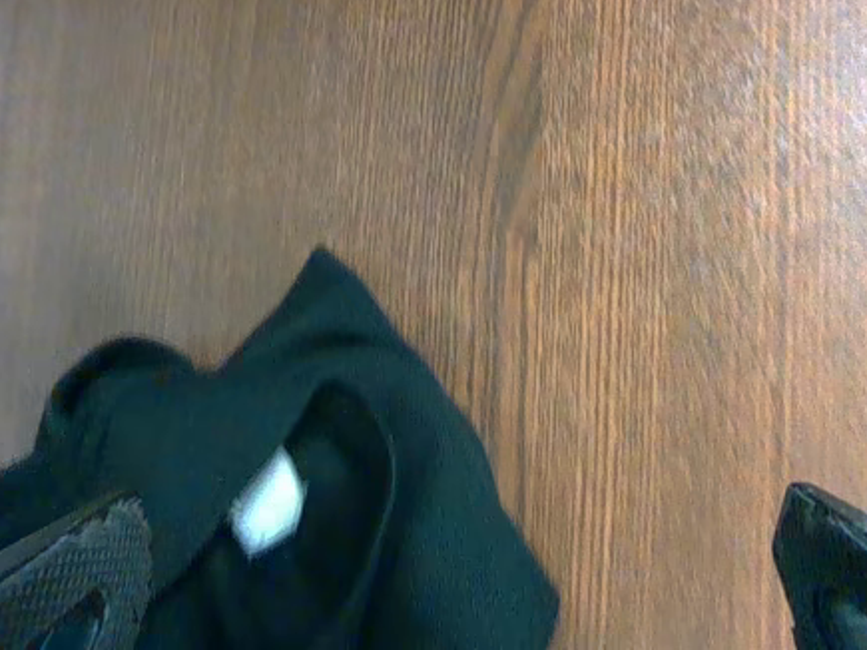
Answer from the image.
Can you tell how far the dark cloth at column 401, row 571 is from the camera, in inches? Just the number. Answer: 6.9
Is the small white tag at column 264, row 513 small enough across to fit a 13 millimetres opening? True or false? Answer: False
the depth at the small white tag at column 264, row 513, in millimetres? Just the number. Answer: 187
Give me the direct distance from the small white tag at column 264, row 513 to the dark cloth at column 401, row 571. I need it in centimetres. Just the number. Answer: 4.4
